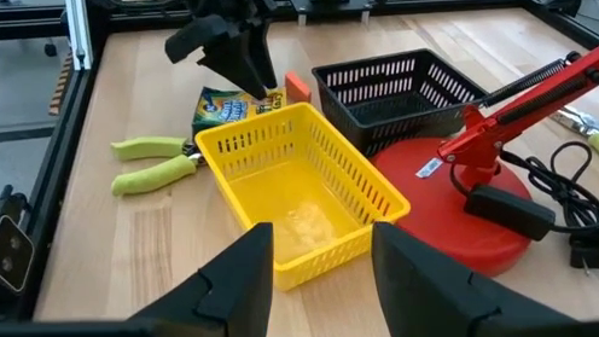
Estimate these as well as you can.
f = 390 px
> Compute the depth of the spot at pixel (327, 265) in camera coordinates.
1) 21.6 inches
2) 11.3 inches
2)
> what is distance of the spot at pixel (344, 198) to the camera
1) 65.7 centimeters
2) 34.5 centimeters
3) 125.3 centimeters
2)
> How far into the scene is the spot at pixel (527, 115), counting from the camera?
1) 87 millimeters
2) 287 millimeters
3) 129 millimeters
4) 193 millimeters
2)
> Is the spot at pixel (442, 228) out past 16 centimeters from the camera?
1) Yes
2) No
1)
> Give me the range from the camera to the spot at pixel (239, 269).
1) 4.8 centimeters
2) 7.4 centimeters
2)
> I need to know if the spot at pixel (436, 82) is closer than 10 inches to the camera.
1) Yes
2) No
2)
